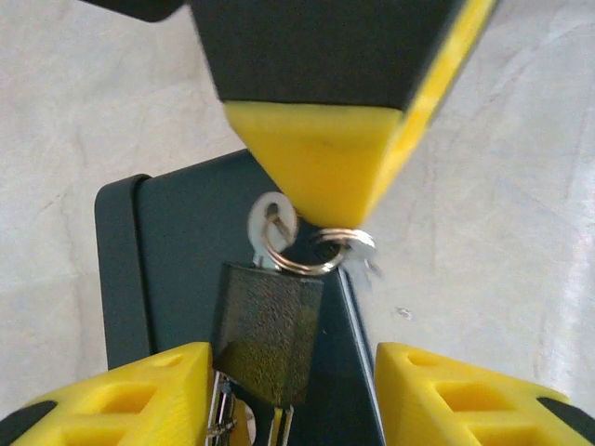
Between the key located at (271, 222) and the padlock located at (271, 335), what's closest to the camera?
The padlock
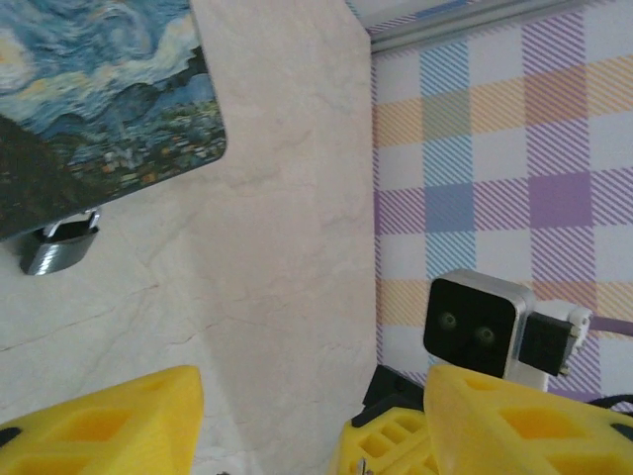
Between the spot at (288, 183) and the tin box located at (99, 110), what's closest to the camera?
The tin box located at (99, 110)
